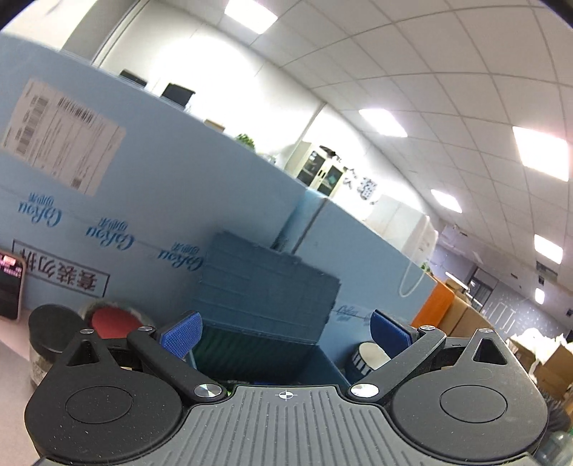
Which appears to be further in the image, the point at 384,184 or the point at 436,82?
the point at 384,184

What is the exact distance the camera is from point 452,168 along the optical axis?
327.1 cm

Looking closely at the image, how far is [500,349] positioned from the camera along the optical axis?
68 mm

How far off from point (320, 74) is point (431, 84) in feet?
5.47

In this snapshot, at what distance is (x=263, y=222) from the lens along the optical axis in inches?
12.58

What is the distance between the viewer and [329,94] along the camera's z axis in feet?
11.59

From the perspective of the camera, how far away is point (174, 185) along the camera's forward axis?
24.8 cm

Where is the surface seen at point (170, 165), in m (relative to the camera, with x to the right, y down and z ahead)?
(-0.114, -0.081, 0.236)

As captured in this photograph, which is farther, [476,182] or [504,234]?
[504,234]

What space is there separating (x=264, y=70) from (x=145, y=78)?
1740 millimetres

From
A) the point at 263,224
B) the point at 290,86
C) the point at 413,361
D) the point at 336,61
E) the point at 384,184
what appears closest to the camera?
the point at 413,361

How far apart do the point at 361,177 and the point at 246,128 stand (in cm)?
224.0

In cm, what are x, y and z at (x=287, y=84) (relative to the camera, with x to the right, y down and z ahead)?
(0.9, -252.3, 357.5)

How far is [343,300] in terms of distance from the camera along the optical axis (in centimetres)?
42.3

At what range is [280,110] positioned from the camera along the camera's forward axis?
3691mm

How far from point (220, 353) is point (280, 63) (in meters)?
4.10

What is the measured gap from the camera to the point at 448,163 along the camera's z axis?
10.530 feet

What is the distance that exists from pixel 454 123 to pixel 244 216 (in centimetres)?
300.1

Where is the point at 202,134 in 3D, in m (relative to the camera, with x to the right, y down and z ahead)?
(-0.083, -0.112, 0.238)

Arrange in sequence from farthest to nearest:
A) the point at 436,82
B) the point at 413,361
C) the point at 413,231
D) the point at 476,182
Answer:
the point at 476,182 → the point at 436,82 → the point at 413,231 → the point at 413,361

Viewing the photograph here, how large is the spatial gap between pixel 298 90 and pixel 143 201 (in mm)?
4216

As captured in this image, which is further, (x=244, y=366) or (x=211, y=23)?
(x=211, y=23)

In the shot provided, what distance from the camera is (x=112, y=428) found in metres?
0.04
